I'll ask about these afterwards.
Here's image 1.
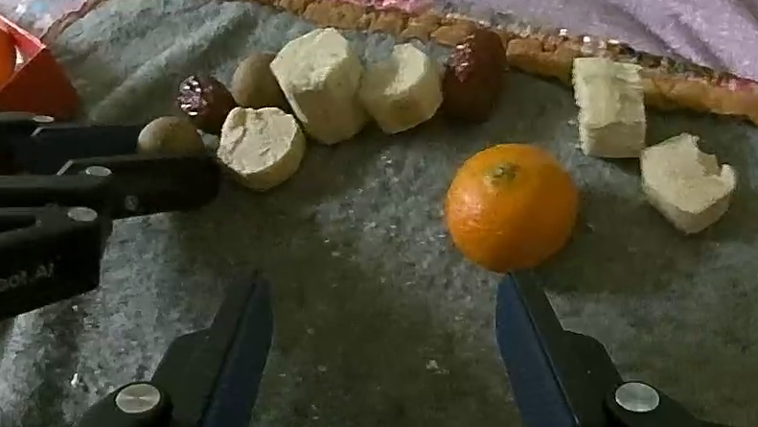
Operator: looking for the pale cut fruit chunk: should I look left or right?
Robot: left
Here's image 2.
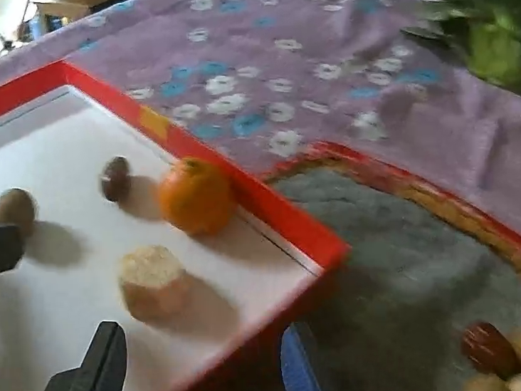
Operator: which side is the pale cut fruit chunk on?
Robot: left
